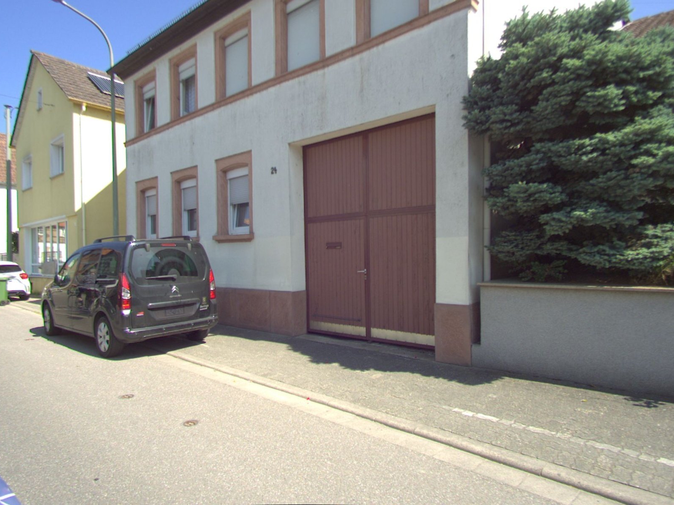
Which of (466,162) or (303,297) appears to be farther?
(303,297)

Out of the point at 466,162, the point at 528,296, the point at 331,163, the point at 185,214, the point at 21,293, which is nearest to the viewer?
the point at 528,296

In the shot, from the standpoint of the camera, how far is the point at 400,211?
21.5 ft

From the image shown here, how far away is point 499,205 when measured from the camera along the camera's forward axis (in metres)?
5.12

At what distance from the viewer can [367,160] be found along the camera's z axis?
6884 millimetres

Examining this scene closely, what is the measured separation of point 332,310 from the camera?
24.1ft

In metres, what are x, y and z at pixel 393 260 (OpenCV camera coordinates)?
(0.86, 0.12, 6.57)

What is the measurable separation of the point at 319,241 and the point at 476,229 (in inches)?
112

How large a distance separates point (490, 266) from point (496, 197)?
0.89 metres

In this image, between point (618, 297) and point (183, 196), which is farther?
point (183, 196)

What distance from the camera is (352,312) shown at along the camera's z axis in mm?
7068

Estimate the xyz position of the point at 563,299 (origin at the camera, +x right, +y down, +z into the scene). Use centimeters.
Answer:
(250, 51, 488)

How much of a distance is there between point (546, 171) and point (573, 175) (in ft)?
1.05

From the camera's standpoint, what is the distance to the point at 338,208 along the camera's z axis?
7.27 m

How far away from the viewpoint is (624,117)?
15.2 ft

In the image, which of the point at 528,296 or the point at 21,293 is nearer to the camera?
the point at 528,296

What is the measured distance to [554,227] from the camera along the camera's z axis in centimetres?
475

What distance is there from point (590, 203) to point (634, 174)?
0.45 meters

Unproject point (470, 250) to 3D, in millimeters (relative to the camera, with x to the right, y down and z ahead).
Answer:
(1697, -27, 5522)

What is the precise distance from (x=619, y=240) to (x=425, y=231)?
2.31 metres

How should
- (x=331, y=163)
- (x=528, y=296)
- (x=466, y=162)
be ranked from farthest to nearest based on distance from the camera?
(x=331, y=163) → (x=466, y=162) → (x=528, y=296)

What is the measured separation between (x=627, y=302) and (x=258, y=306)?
5.65m

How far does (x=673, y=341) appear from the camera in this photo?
14.0 ft
